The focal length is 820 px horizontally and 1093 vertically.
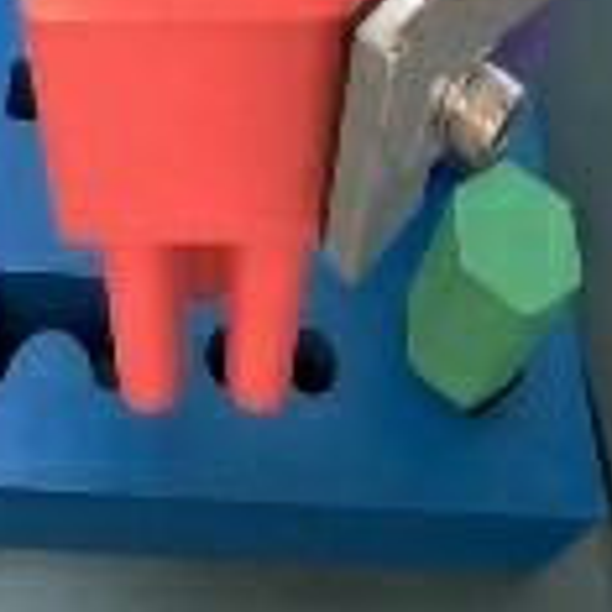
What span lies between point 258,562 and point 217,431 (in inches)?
2.22

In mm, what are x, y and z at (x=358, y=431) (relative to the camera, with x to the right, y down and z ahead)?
(16, 31, 274)

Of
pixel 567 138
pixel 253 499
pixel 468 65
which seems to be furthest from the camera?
pixel 567 138

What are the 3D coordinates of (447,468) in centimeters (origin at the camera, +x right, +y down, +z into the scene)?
(4.5, 3.9, 27.6)

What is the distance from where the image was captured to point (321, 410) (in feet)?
0.90

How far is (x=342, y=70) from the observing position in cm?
11.8

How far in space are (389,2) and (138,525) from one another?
7.71 inches

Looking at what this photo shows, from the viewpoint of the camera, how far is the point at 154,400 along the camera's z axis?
0.18 m

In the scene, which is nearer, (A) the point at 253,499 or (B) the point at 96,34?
(B) the point at 96,34

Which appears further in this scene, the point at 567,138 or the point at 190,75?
the point at 567,138

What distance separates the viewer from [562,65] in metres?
0.39

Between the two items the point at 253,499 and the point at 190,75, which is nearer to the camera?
the point at 190,75

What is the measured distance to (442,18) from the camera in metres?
0.10

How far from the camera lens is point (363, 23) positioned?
0.11 meters

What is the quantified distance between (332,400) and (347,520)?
0.097 ft

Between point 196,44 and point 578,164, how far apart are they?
295 millimetres

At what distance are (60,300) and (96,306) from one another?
0.043 ft

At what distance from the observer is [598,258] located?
35.9 centimetres

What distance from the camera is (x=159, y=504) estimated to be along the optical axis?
258 millimetres

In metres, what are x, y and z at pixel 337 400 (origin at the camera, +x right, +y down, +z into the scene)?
(0.010, 0.023, 0.277)

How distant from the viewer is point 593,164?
1.214 feet

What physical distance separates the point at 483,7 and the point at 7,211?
0.21 metres

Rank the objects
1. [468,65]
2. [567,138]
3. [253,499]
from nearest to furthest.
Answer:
[468,65] < [253,499] < [567,138]
